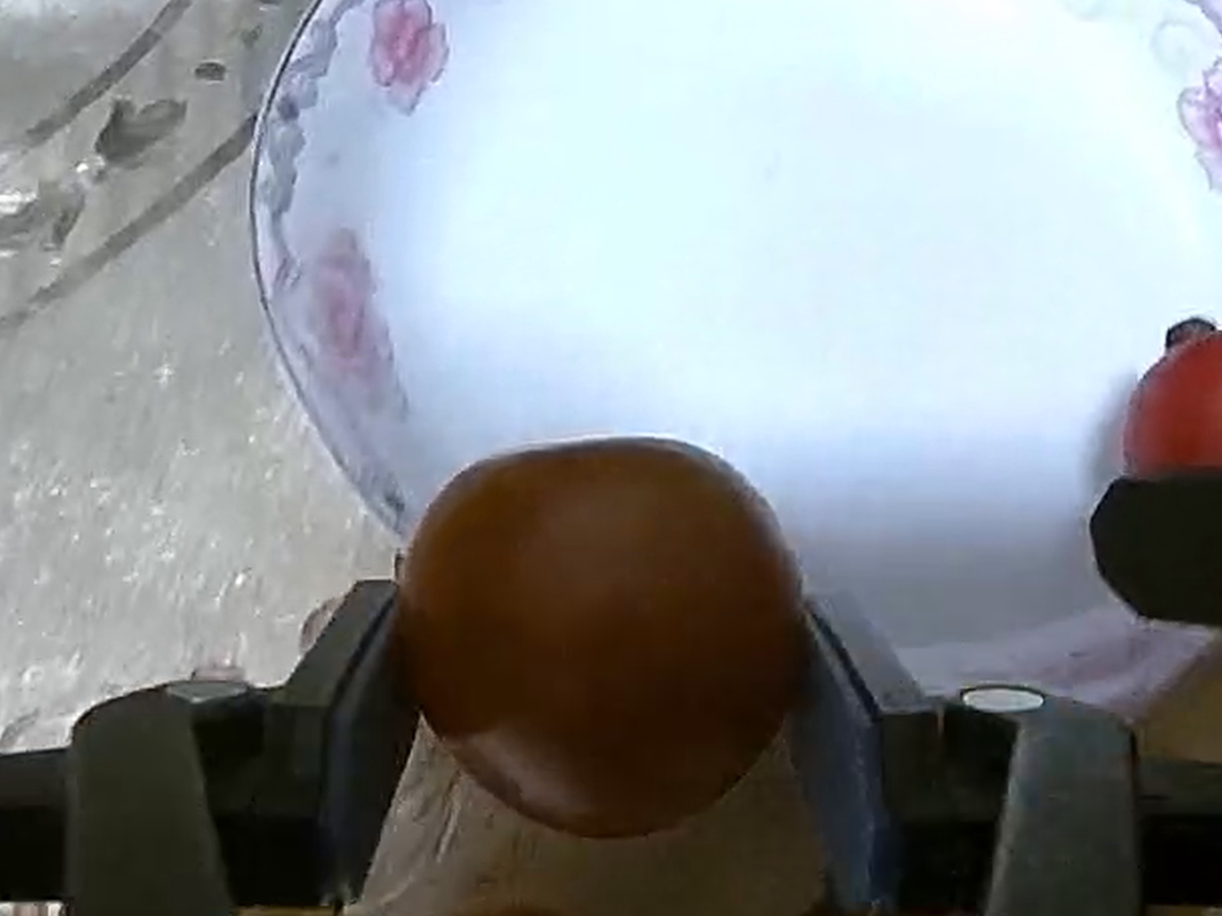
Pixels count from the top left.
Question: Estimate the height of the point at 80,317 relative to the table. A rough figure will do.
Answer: It's 0 cm up.

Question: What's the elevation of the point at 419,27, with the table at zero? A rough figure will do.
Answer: Its height is 2 cm.

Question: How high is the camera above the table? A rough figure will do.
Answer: It's 20 cm up.

